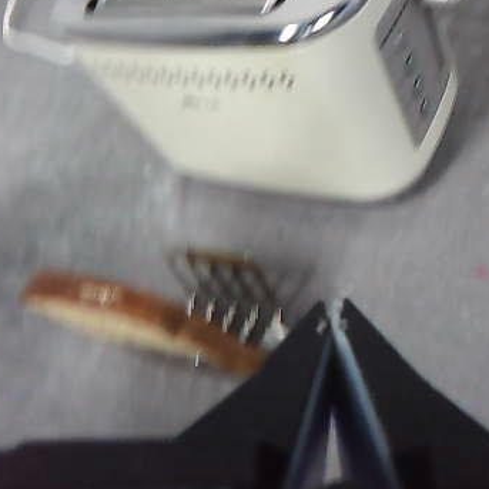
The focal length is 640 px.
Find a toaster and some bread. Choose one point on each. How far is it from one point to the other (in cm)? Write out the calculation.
Toaster: pixel (263, 34), depth ≈ 35.9 cm
Bread: pixel (111, 310), depth ≈ 32.9 cm
Offset in the image plane ≈ 16.6 cm
Depth offset = 35.9 - 32.9 = 3.0 cm
Total distance = √(offset in the image plane² + depth offset²) = √(16.6² + 3.0²) = 16.9 cm
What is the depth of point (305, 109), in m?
0.40
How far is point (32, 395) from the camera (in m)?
0.49
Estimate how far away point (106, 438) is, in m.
0.45
